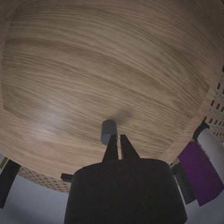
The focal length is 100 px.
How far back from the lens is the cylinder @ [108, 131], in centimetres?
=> Approximately 20.7 centimetres
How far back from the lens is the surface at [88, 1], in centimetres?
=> Approximately 11.1 centimetres
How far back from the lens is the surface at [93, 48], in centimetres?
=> Approximately 16.6 centimetres
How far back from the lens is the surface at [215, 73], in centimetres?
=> Approximately 18.6 centimetres
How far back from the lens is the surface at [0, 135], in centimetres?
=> Approximately 28.0 centimetres
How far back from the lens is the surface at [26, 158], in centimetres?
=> Approximately 36.2 centimetres
